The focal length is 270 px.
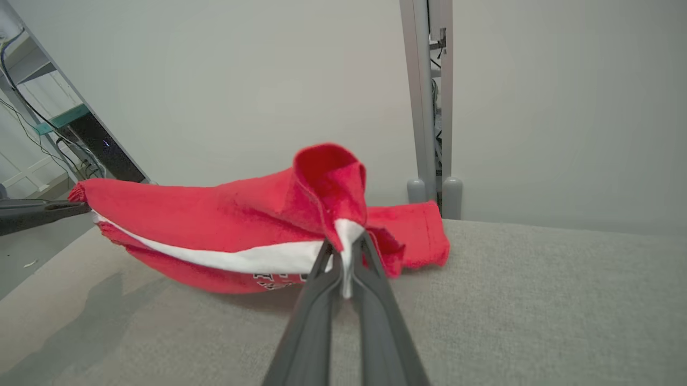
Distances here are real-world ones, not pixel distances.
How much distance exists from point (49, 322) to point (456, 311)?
18.69 inches

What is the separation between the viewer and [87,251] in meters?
0.442

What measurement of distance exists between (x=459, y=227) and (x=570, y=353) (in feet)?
0.455

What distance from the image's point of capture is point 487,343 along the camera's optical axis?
17.7 cm

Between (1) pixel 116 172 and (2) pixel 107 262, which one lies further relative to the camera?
(1) pixel 116 172

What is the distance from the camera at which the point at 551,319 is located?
181 millimetres

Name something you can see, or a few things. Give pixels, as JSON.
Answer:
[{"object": "garment", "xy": [214, 224]}, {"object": "upright post", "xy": [430, 108]}]

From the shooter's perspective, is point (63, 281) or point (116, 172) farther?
point (116, 172)

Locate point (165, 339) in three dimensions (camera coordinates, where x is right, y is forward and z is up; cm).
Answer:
(-16.8, 24.5, -11.9)

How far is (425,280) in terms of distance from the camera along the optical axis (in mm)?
230

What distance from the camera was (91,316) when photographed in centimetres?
29.8

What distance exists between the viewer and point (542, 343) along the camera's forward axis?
169 millimetres

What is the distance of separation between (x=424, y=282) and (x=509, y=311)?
0.065 m

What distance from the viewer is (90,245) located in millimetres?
454

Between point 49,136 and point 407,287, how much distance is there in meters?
1.686

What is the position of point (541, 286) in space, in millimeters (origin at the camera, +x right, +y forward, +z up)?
(155, 203, -56)

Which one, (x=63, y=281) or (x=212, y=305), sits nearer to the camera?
(x=212, y=305)

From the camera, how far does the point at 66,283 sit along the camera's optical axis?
1.223ft
